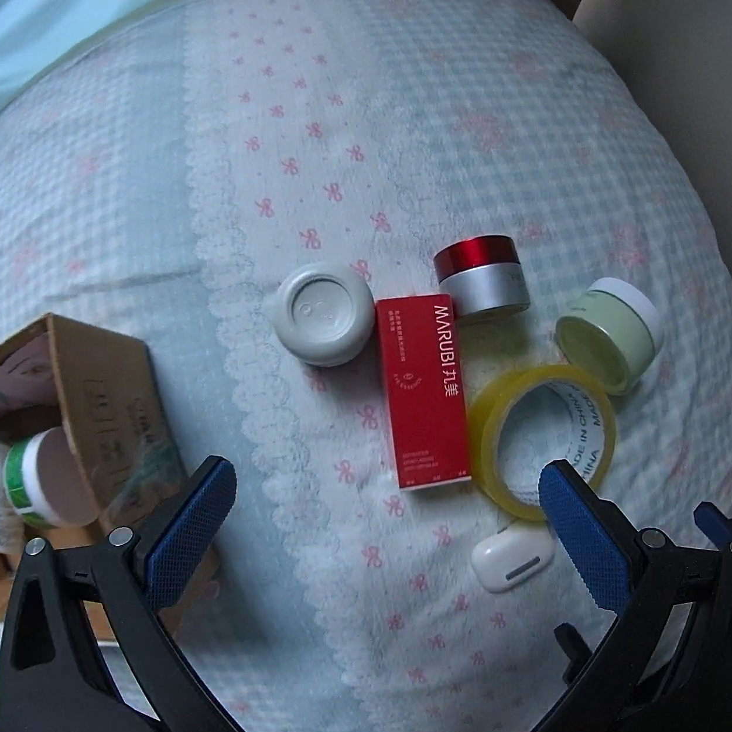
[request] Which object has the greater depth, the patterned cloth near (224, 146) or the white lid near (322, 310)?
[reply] the patterned cloth
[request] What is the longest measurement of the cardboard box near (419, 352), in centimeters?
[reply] roughly 10.2 centimeters
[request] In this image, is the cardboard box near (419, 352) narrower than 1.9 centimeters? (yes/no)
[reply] no
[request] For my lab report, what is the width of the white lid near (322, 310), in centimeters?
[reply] roughly 5.3 centimeters
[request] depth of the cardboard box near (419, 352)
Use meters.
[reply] roughly 0.189 meters
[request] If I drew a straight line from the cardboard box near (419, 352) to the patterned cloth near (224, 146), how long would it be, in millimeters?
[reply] roughly 217 millimeters
